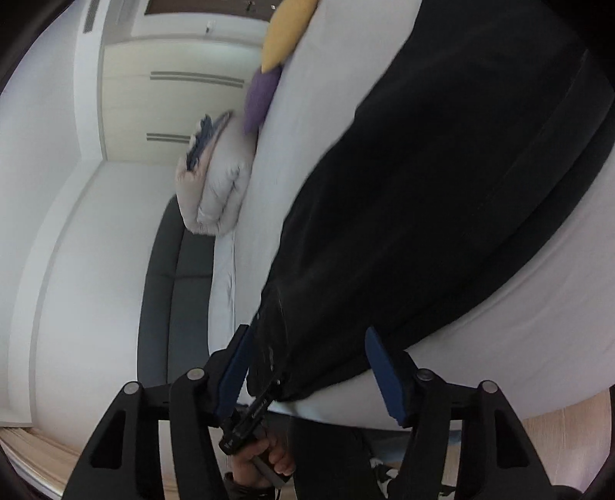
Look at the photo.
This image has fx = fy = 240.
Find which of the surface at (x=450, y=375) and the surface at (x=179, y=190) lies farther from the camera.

The surface at (x=179, y=190).

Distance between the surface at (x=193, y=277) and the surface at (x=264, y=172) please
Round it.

Approx. 1.38 m.

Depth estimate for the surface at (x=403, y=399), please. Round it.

Approx. 0.07 m.

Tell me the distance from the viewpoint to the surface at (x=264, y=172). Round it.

Approx. 0.80 m.

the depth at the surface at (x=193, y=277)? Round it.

Approx. 1.83 m.

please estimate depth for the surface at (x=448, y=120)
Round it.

Approx. 0.12 m.

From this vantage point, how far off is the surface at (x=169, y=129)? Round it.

Approx. 2.19 m.

